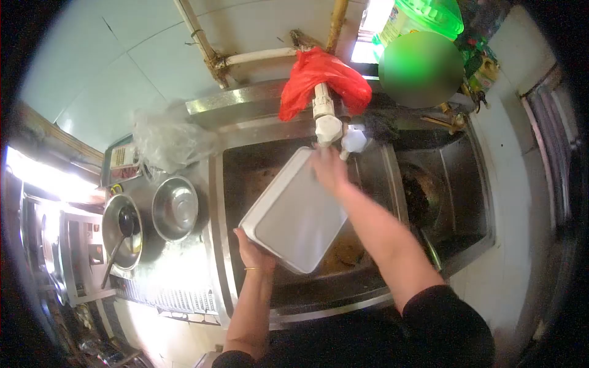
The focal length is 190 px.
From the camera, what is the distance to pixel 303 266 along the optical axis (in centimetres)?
44.1

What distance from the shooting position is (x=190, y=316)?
3.447 feet

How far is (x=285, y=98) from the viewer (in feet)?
1.29

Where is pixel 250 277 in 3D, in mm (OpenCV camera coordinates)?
(-101, 209, 382)

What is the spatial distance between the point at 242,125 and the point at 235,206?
34.5 cm

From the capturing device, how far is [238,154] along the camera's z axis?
2.424 ft

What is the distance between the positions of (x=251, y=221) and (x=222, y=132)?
12.20 inches

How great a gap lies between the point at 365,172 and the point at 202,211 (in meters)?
0.60

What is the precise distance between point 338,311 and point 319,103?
20.69 inches

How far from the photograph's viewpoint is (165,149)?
43.7cm

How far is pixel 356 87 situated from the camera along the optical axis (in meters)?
0.37

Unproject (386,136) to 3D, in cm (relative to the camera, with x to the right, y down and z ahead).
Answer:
(29.6, -15.6, 54.8)

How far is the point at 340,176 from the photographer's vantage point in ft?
1.49

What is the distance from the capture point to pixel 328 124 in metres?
0.28

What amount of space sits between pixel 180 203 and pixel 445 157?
120.5 centimetres

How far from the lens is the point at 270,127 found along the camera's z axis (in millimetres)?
579

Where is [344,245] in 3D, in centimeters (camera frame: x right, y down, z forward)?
(19.6, 23.8, 70.3)
